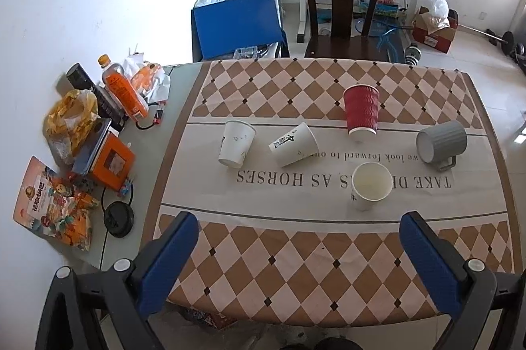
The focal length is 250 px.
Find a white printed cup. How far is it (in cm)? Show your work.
Location: (294, 144)
Edge pixels: (273, 157), (313, 135)
Size in pixels = √((313 − 273)² + (157 − 135)²) = 46 px
Real size ≈ 9.3 cm
Distance = focal length × real size ÷ size in pixels = 250 × 9.3 ÷ 46 = 50.5 cm
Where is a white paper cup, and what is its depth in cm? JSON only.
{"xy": [370, 185], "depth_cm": 43.4}
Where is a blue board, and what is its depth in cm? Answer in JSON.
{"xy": [238, 25], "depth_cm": 116.1}
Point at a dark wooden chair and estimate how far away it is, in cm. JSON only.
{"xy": [344, 7], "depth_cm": 119.9}
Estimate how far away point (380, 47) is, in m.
1.678
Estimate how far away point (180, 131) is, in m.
0.606
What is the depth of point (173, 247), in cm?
8.5
